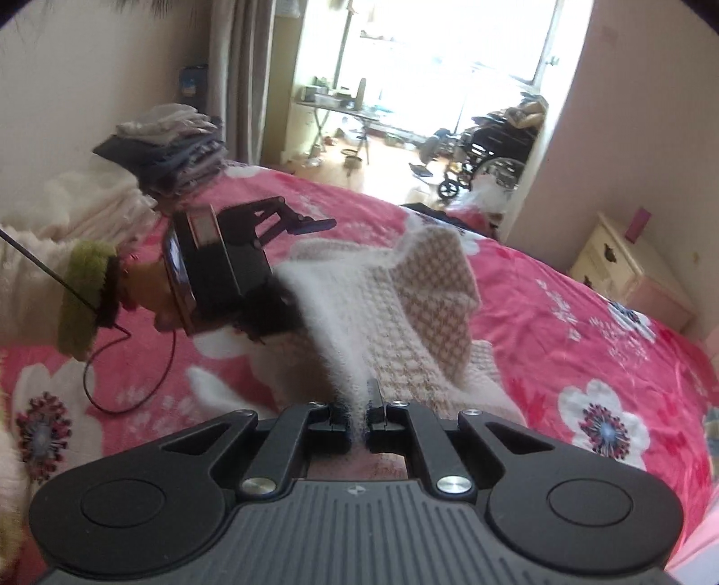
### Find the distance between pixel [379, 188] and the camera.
Judging by eye, pixel [379, 188] is 2.18 m from the camera.

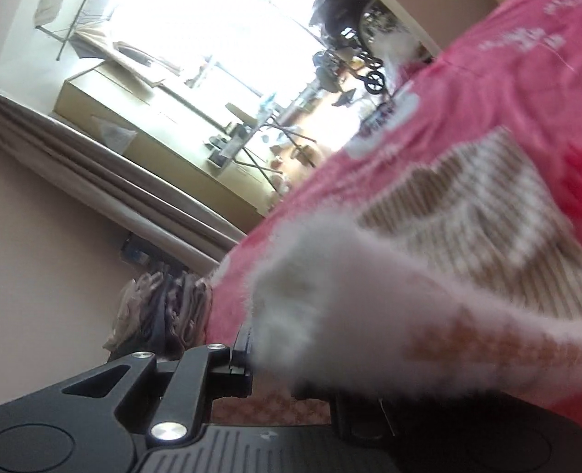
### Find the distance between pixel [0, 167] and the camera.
Judging by eye, pixel [0, 167] is 1.44 m from the camera.

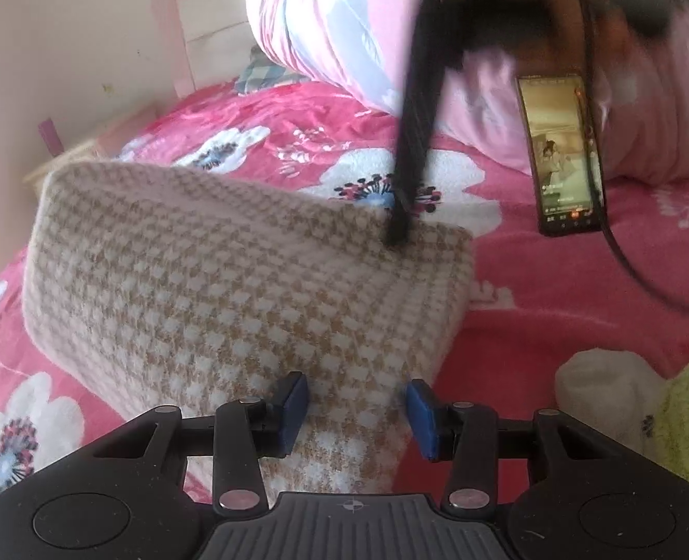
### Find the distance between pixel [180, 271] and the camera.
Judging by eye, pixel [180, 271] is 0.18 m from the camera.

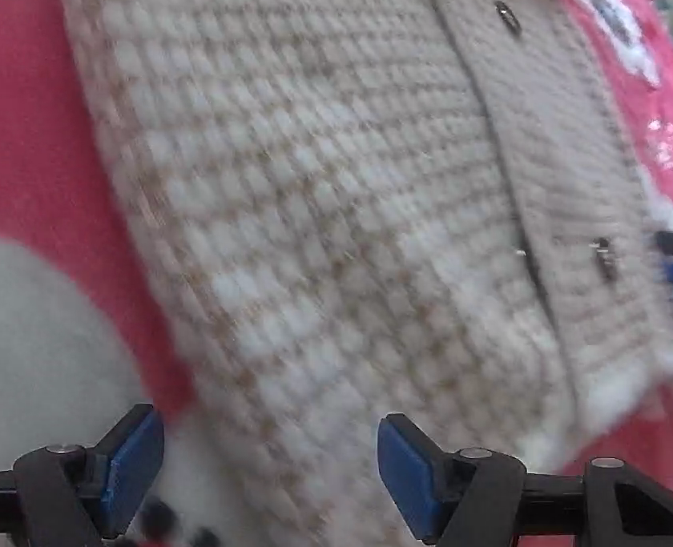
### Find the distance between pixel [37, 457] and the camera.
Judging by eye, pixel [37, 457] is 0.09 m from the camera.

